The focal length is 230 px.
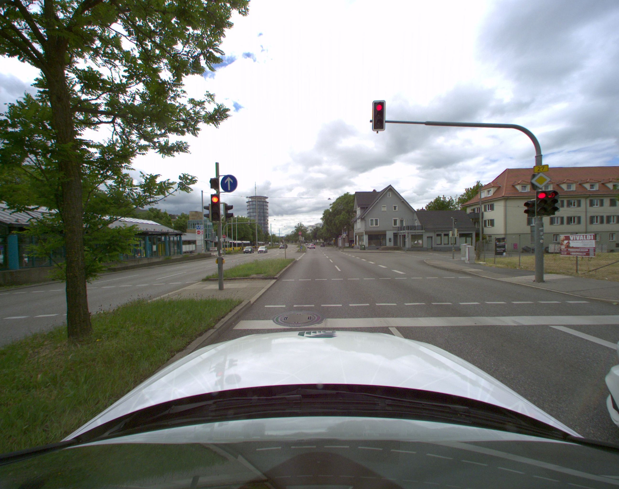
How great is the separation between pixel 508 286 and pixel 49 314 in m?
13.4

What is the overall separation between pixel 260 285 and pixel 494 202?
48670mm

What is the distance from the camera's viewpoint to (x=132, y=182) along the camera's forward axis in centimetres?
379

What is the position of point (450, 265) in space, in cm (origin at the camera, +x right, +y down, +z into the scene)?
(833, 132, 1409)

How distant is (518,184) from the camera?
131ft

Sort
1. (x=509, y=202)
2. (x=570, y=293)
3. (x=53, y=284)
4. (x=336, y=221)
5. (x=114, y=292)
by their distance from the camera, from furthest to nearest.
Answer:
(x=336, y=221), (x=509, y=202), (x=53, y=284), (x=114, y=292), (x=570, y=293)

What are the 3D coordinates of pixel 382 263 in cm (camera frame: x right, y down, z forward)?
(503, 150, 1703)

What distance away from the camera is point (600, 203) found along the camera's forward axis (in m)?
39.5

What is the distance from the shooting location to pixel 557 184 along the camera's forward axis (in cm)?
4097

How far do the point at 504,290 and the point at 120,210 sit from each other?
985cm

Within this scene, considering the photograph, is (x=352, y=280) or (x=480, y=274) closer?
(x=352, y=280)

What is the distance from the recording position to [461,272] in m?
11.6

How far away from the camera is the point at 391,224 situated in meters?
43.6

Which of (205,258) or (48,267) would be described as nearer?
(48,267)

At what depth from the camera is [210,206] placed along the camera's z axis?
7711 millimetres

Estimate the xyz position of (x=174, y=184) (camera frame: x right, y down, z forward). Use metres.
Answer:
(-2.44, -1.01, 4.04)

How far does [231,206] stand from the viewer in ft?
25.5

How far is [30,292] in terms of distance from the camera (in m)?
9.66

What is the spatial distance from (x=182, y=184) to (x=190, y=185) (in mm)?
125

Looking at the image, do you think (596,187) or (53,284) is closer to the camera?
(53,284)

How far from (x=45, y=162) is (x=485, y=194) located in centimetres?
5595

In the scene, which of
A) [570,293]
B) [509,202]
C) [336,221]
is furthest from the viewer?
[336,221]

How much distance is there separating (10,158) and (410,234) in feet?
137
